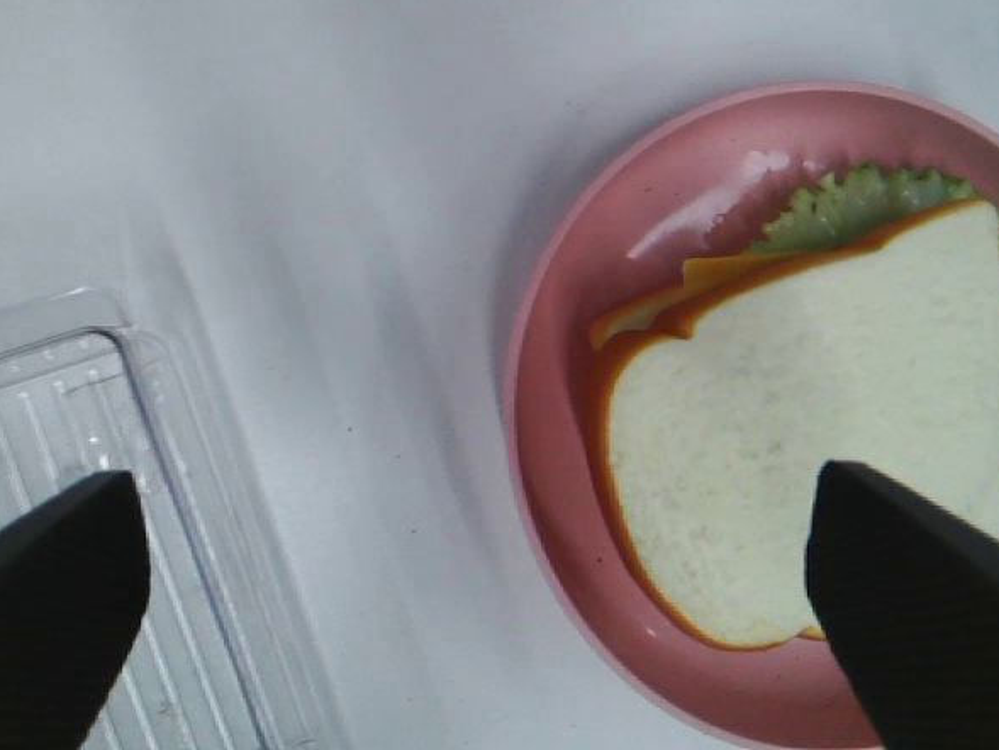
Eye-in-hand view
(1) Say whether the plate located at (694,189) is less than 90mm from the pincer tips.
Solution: No
